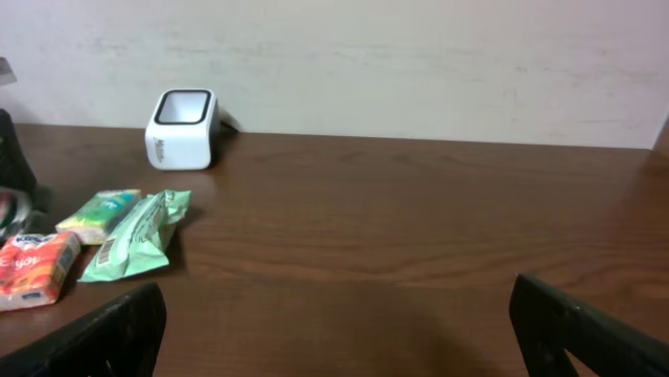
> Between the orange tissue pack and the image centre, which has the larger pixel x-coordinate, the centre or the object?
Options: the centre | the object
the centre
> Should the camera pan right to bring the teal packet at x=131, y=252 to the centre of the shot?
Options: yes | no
no
